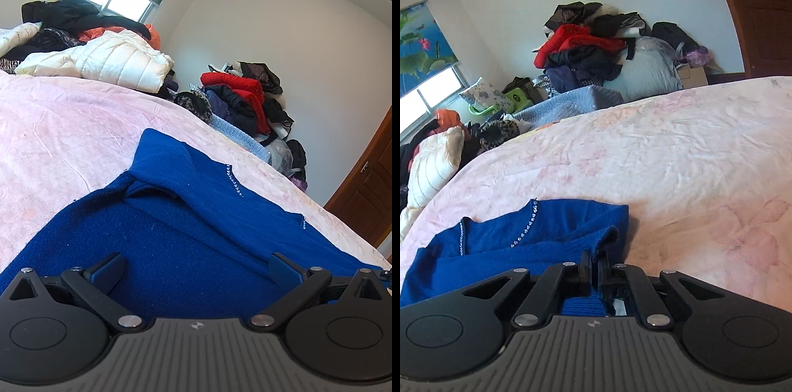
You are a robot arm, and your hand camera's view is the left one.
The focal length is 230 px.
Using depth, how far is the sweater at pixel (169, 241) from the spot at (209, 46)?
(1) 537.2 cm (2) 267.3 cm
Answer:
(2) 267.3 cm
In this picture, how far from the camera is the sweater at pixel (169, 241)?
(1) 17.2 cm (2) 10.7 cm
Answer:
(1) 17.2 cm
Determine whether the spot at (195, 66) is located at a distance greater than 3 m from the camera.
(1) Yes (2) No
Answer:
(2) No
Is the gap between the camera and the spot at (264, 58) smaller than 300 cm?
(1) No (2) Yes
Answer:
(2) Yes
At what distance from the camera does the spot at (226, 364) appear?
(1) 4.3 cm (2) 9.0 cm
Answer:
(1) 4.3 cm
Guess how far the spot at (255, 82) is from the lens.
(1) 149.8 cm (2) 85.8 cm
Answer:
(1) 149.8 cm
